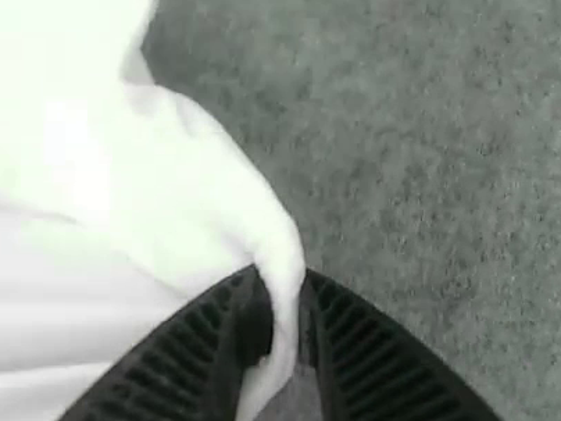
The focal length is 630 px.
Q: Distance from pixel (195, 67) to pixel (397, 27), in cm? Tell me briefly.
A: The segment joining pixel (397, 27) and pixel (195, 67) has a length of 7.3 cm.
Q: how far between pixel (415, 114) and pixel (85, 350)
[cm] Tell me briefly.
A: A straight line from pixel (415, 114) to pixel (85, 350) would be 12.9 cm long.
Q: Quick one: depth of pixel (415, 114), in cm? Tell me briefly.
A: Pixel (415, 114) lies at roughly 21.5 cm from the camera.
Q: Tell me: pixel (329, 34) or pixel (85, 350), which is nearer the camera? Tell me briefly.
A: In the depth comparison of pixel (329, 34) and pixel (85, 350), the closer one is pixel (85, 350).
Q: How do pixel (232, 107) and pixel (78, 79) compare, which is closer to the camera? Tell me briefly.
A: Between pixel (232, 107) and pixel (78, 79), the one more in the foreground is pixel (78, 79).
Q: So how far away from us is pixel (195, 67) in this picture, in cm? Tell me briefly.
A: In this image, the depth of pixel (195, 67) is roughly 18.8 cm.
Q: how far away is pixel (397, 27) from the camera in this shot
[cm] Tell me briefly.
A: Relative to the camera, pixel (397, 27) sits at a depth of 21.3 cm.
